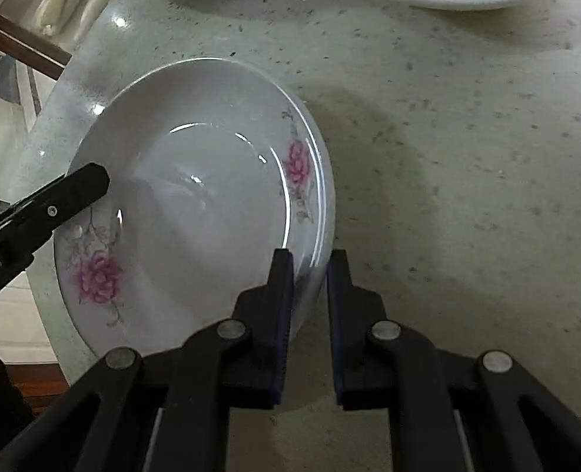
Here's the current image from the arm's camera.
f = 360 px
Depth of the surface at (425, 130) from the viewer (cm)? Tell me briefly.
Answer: It's roughly 13.7 centimeters from the lens.
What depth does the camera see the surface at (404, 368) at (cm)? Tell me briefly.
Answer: The camera is 6.9 centimeters from the surface at (404, 368).
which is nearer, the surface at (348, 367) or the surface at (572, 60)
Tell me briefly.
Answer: The surface at (348, 367) sits closer.
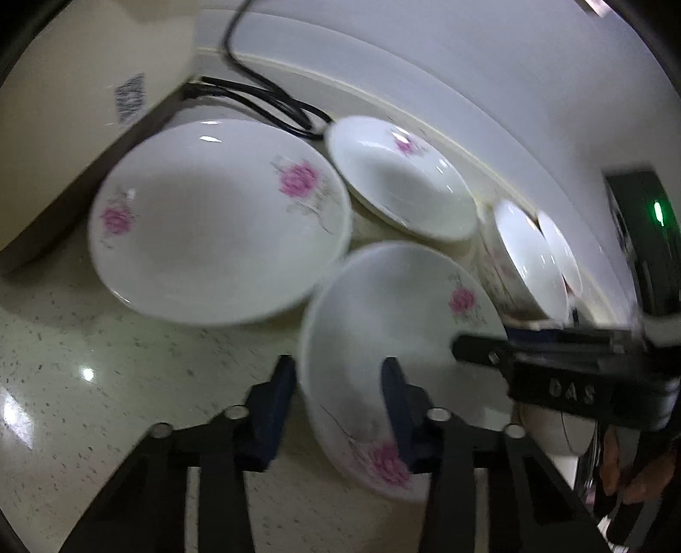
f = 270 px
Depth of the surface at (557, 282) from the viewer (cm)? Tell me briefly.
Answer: It's roughly 17.7 centimeters from the lens.
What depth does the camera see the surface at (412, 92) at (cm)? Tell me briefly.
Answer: The camera is 20.9 centimeters from the surface at (412, 92).
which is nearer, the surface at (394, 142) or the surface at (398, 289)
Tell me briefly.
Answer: The surface at (398, 289) sits closer.
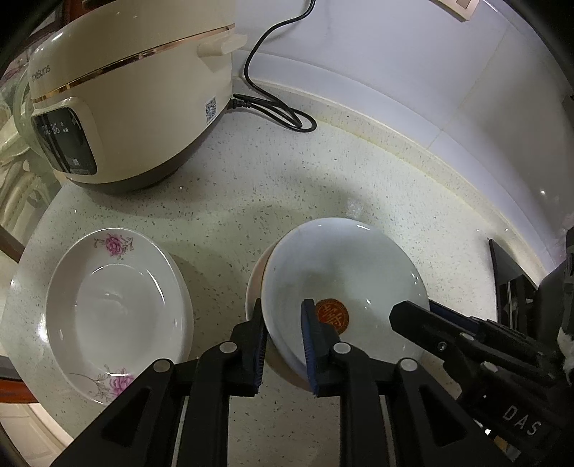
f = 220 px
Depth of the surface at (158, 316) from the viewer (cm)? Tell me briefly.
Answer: It's roughly 13.5 centimeters from the lens.
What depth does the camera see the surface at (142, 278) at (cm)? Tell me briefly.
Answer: The camera is 14.3 centimeters from the surface at (142, 278).
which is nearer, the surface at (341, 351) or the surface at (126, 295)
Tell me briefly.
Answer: The surface at (341, 351) sits closer.
